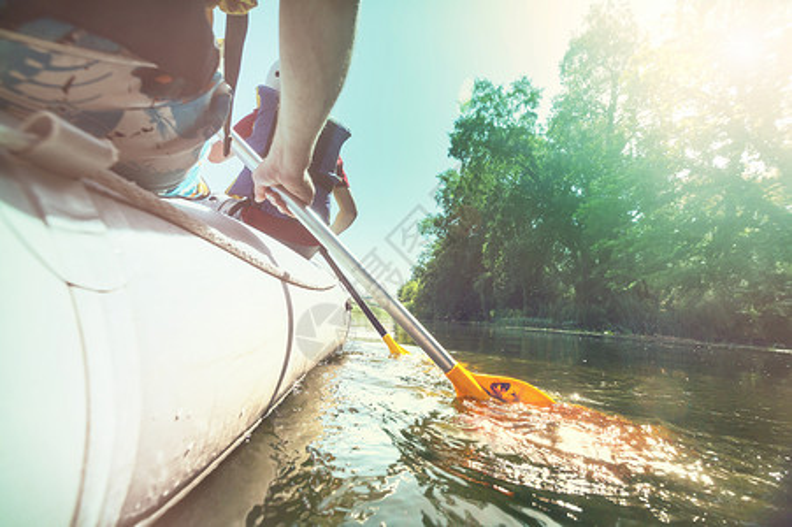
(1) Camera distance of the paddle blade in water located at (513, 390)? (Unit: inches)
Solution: 46.4 in
